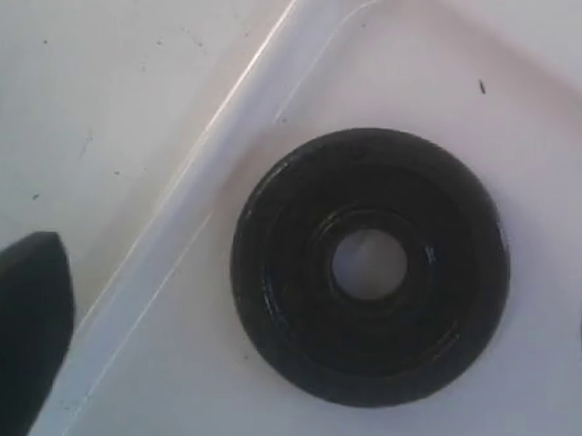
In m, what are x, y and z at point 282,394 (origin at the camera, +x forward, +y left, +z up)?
(0.233, 0.003, -0.061)

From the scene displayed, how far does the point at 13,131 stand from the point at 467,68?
0.160 meters

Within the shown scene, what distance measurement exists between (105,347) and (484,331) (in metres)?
0.130

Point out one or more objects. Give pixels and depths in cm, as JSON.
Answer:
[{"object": "plate", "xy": [429, 63], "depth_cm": 22.0}]

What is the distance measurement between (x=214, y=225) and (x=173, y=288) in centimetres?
2.6

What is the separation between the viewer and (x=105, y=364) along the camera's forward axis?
0.238 metres

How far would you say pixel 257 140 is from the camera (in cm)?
22.5

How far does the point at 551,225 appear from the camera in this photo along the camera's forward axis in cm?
22.1

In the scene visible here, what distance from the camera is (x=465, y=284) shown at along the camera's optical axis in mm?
215

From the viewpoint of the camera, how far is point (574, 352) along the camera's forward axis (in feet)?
0.733

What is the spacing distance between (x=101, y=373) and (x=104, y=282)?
32 millimetres

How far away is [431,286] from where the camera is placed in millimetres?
216

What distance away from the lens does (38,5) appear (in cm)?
22.9

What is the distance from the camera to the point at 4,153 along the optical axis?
0.233 m

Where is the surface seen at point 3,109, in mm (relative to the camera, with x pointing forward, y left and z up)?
(232, 100, 38)
